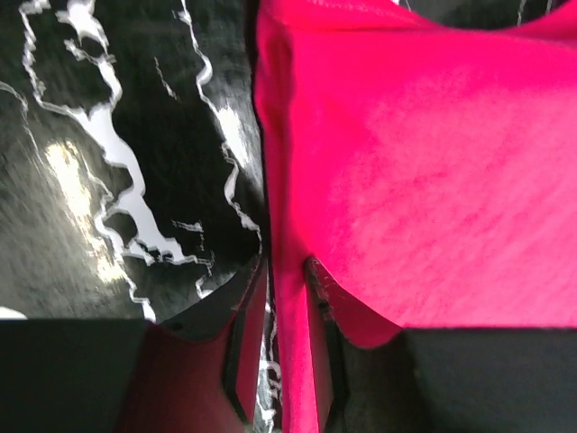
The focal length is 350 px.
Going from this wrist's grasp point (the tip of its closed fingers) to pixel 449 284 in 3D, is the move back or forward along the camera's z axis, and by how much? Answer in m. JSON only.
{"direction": "forward", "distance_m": 0.027}

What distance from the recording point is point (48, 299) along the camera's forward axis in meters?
0.126

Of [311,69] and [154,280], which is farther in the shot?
[154,280]

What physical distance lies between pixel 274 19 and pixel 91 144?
7.2cm

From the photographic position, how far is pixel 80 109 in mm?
108

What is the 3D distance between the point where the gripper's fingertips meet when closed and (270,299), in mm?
24

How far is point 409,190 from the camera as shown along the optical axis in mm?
148

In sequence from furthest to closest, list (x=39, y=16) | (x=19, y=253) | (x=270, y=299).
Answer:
(x=270, y=299), (x=19, y=253), (x=39, y=16)

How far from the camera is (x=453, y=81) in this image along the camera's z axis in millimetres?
132

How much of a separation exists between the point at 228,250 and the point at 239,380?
7.0 centimetres

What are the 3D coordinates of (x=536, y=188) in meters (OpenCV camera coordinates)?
(0.118, -0.015, 0.165)

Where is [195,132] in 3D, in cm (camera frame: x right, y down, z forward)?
(-3.3, -3.1, 12.3)

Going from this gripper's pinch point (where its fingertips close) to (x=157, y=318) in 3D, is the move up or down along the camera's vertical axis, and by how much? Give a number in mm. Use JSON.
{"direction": "down", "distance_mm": 22}

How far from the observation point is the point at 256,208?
14.3cm

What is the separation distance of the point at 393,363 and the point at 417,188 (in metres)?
0.120

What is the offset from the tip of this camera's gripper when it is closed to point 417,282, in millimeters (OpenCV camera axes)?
(64, 11, 21)

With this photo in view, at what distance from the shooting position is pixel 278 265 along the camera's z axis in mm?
146

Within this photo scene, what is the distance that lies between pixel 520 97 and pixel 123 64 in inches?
5.93

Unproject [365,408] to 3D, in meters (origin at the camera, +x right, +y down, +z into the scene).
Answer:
(0.012, 0.029, 0.054)

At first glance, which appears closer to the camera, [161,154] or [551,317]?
[161,154]

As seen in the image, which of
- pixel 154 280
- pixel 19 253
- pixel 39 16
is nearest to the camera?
pixel 39 16

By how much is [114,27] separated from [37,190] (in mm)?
57

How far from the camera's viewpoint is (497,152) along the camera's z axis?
0.495 ft

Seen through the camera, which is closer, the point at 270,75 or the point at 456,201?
the point at 270,75

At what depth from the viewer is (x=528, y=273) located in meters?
0.189

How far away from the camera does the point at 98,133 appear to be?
112 mm

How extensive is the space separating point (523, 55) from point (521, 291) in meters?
0.125
